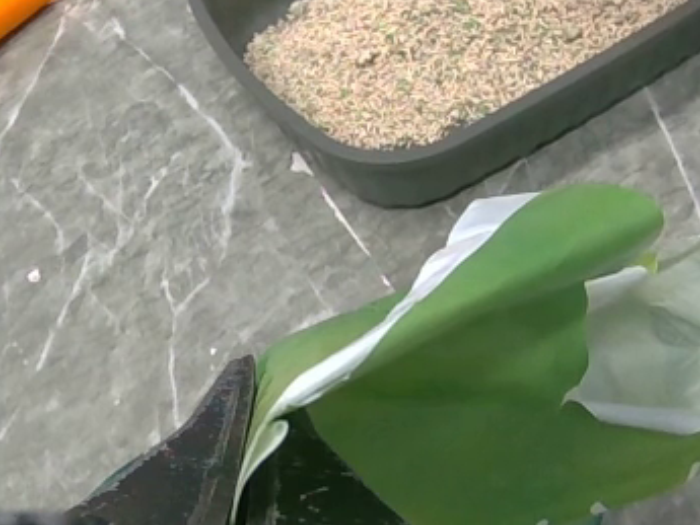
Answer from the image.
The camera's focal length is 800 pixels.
> Guess how far the point at (554, 35) is from the lens. Measure in inches. No need to be exact.
approximately 20 inches
> Guess how far the point at (90, 471) is from the lens. Measure in inches. No need to be exact.
approximately 16 inches
> Guess how far the point at (459, 404) is from the lens. Measure in inches. No need to be exact.
approximately 6 inches
> Guess how far the point at (439, 493) is from the lens. Measure in inches. No need to be exact.
approximately 7 inches
> Guess how far the point at (630, 232) is from the lens. Measure in inches. No need to be exact.
approximately 5 inches
